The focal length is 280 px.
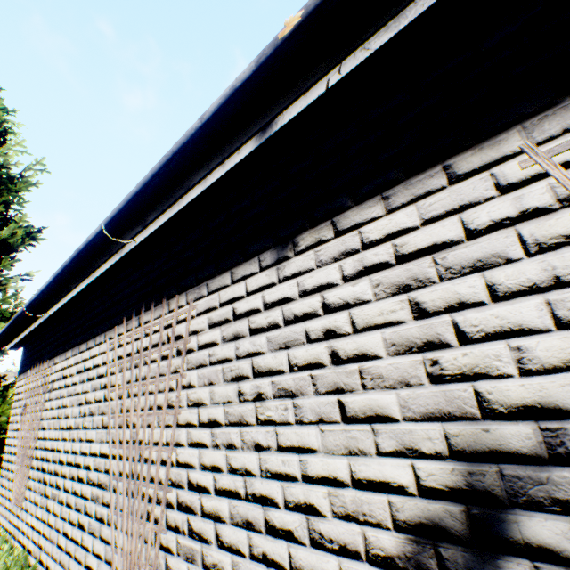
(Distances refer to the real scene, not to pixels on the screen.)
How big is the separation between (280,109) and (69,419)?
3.88 metres

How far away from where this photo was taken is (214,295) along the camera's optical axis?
6.33 ft

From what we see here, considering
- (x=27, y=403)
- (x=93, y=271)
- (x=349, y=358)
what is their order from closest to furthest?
(x=349, y=358), (x=93, y=271), (x=27, y=403)

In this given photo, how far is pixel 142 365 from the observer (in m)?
2.35

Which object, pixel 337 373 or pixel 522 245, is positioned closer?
pixel 522 245

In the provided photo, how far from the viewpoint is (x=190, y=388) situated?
1.91 meters

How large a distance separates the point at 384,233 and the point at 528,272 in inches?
20.0

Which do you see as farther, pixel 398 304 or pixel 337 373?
pixel 337 373

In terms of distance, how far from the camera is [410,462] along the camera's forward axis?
1.01 metres

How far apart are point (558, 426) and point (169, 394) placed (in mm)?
2068

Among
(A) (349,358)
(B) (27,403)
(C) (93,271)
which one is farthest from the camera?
(B) (27,403)

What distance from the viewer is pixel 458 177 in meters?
1.08

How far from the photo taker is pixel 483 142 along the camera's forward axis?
41.4 inches

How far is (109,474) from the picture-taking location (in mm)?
2400

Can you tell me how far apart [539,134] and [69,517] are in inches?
174

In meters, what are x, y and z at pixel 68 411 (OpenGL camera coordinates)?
(-2.53, -1.47, -3.32)

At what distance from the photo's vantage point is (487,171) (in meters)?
1.02

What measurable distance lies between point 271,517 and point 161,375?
4.17 feet

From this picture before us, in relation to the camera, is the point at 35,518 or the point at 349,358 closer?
the point at 349,358

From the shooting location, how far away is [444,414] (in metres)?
0.97

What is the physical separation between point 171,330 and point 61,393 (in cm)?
257

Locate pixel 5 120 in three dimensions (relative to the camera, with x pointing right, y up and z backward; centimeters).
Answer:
(-1035, 609, -1056)

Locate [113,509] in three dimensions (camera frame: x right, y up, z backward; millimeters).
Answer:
(-1332, -1748, -2215)
